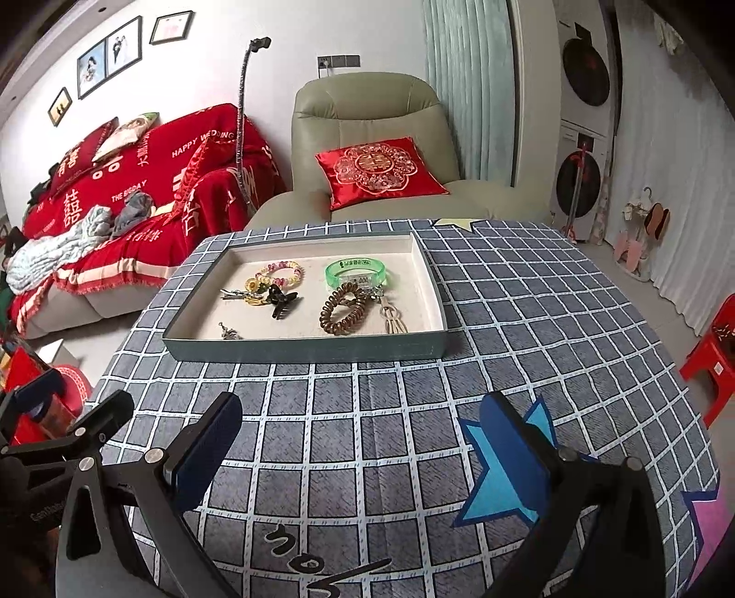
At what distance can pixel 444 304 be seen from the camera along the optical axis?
1.048ft

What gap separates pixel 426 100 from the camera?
1081mm

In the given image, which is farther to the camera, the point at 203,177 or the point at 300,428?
the point at 203,177

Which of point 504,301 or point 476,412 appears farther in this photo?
point 504,301

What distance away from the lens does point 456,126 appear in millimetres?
1155

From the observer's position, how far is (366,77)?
1010 millimetres

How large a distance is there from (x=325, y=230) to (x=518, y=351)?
39.0cm

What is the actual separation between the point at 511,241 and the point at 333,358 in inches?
15.30

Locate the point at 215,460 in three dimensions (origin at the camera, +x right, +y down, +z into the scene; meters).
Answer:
(-0.050, 0.050, 0.079)

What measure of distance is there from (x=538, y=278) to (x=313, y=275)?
32.4 cm

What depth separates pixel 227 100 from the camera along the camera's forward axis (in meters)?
1.236

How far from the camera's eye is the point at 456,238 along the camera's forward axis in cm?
45.6

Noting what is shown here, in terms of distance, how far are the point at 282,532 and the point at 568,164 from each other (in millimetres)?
2015

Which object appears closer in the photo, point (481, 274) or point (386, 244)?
point (481, 274)

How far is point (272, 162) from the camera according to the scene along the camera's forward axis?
137.7 cm

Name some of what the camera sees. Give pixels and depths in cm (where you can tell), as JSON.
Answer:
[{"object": "green bangle", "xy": [356, 273]}, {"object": "bead bracelet", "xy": [280, 273]}, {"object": "pale hair pin", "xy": [395, 320], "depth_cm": 29.9}, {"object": "grey-green tray", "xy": [303, 350], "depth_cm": 24.9}, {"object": "table", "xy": [528, 322], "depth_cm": 28.4}, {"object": "red stool", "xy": [712, 354]}]

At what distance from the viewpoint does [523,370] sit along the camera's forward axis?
0.770 feet

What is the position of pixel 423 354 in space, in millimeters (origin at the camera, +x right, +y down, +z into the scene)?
(58, 37, 253)
